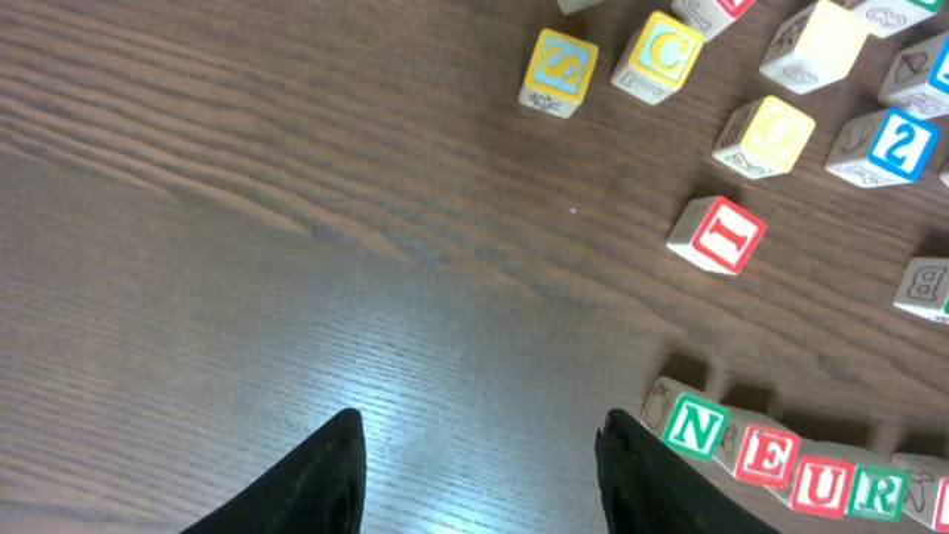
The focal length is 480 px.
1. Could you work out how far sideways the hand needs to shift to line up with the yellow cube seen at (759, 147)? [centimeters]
Right 14.2cm.
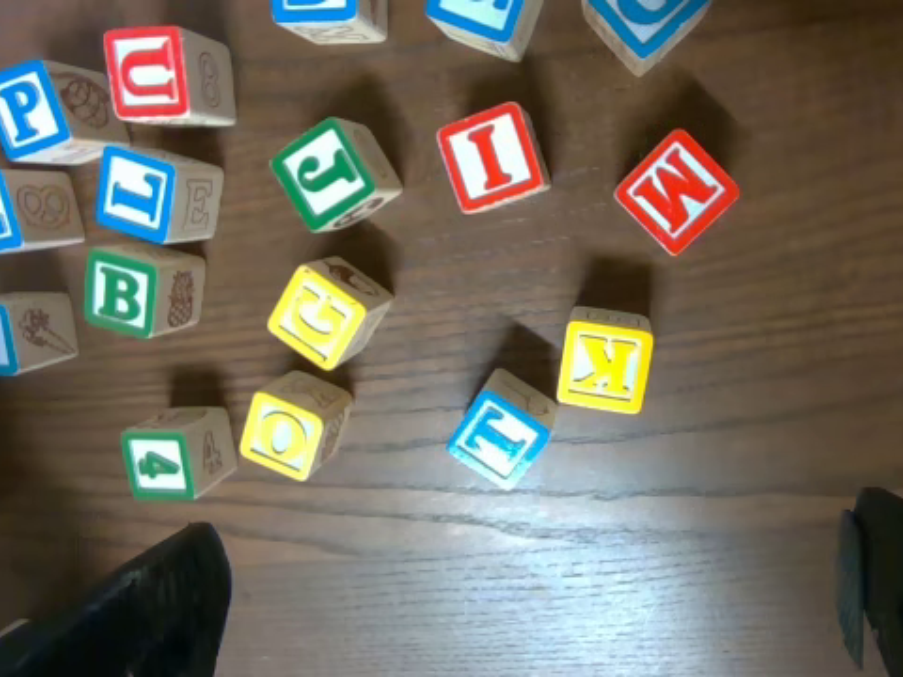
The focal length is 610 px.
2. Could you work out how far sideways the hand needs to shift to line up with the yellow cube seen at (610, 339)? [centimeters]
Right 3.1cm.
